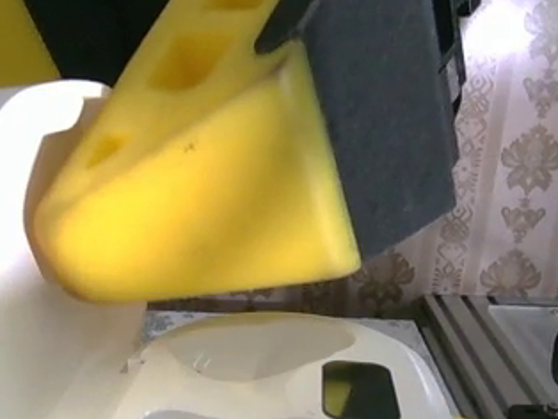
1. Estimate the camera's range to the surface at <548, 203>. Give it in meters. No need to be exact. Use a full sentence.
In camera coordinates, the surface at <548, 203> has a depth of 0.73 m.
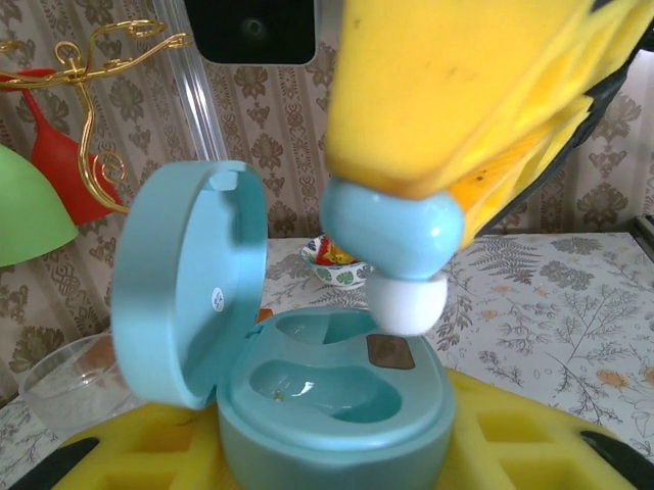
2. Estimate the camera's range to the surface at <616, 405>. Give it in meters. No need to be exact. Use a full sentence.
In camera coordinates, the surface at <616, 405> has a depth of 0.32 m.
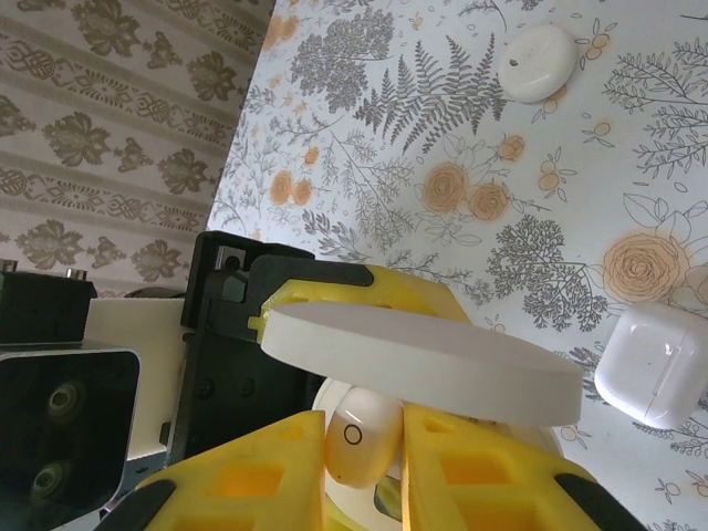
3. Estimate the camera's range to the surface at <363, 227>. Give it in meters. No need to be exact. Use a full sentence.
In camera coordinates, the surface at <363, 227> has a depth of 0.39 m.
